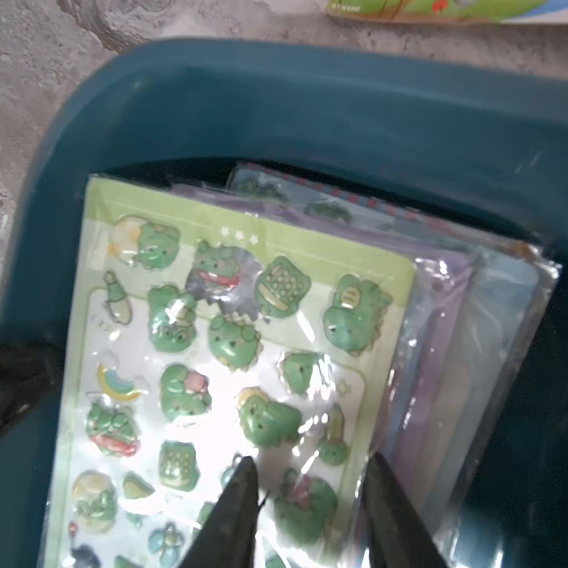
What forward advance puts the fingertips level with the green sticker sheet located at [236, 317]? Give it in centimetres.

1.6

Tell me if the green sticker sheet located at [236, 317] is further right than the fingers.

no

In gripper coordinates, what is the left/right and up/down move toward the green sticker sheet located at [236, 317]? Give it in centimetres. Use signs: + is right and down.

[-2.2, -3.8]

